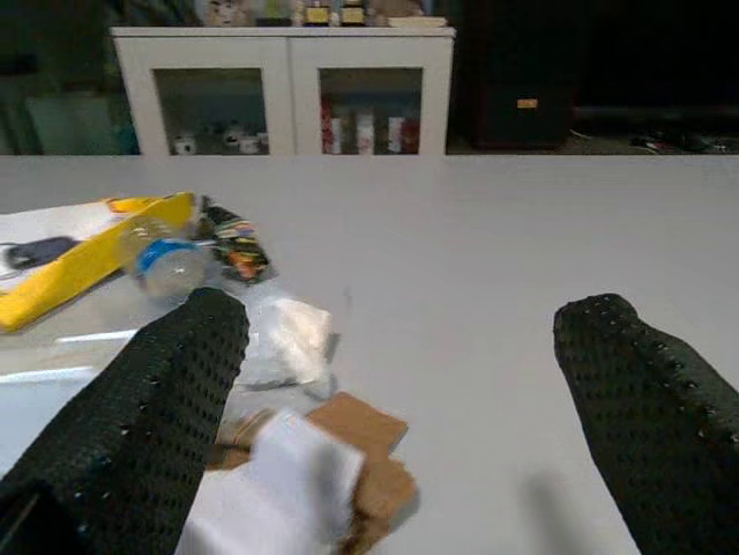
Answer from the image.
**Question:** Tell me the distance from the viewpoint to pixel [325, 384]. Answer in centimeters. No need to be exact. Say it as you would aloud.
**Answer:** Twenty-four centimetres

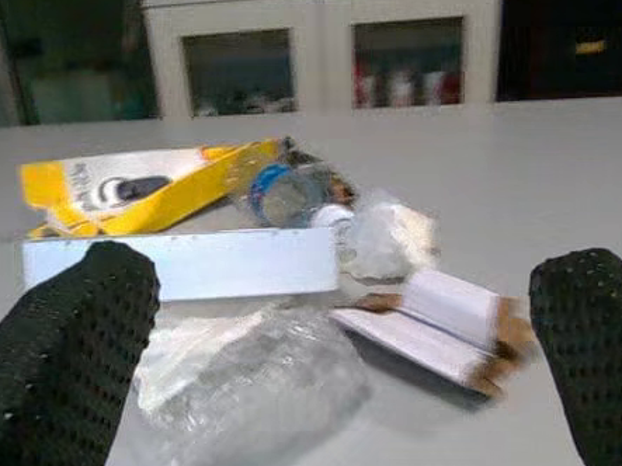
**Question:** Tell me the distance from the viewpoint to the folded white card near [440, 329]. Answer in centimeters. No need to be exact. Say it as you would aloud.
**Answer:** Twenty-five centimetres

